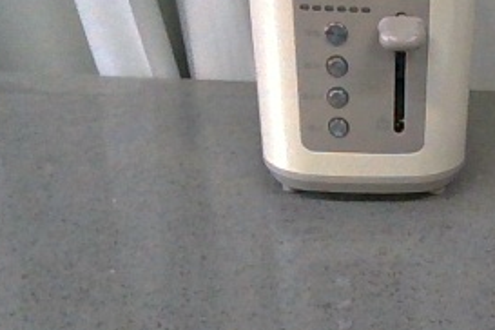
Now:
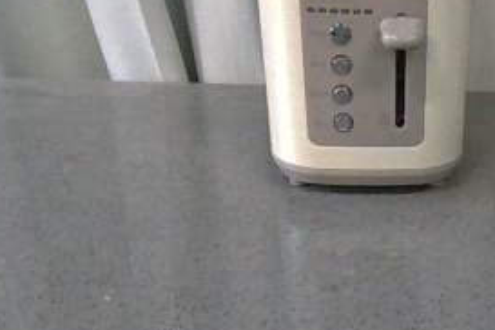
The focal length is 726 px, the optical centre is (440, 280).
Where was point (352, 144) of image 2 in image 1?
[348, 149]
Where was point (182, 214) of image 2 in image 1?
[167, 223]
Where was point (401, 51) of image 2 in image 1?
[401, 52]
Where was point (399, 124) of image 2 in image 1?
[398, 128]
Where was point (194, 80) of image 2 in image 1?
[185, 76]
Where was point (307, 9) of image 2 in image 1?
[300, 7]
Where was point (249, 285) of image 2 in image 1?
[236, 302]
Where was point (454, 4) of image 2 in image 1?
[457, 3]
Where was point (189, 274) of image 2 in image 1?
[173, 290]
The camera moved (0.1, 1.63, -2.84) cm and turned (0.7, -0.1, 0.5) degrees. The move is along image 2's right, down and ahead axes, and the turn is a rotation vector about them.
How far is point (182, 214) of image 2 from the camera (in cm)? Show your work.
Match in image 1: (167, 223)
Lens distortion: small
With the camera's turn undone = (167, 223) rotated by (-0.7, 0.1, -0.5) degrees = (168, 234)
Parallax in y = 234 − 214 = 20 px
Pixels from centre = 234 − 280 = -46 px
Depth = (focal length × move down − pixels from centre × move ahead) ÷ parallax = (726 × 1.63 − (-46) × (-2.84)) ÷ 20 = (1183.38 − 130.64) ÷ 20 = 1052.74 ÷ 20 = 52.6 cm
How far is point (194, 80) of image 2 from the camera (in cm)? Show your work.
Match in image 1: (185, 76)
Lens distortion: small
With the camera's turn undone = (185, 76) rotated by (-0.7, 0.1, -0.5) degrees = (186, 88)
Parallax in x = 186 − 194 = -8 px, too small to triangulate
Estimated depth ≈ 79.6 cm
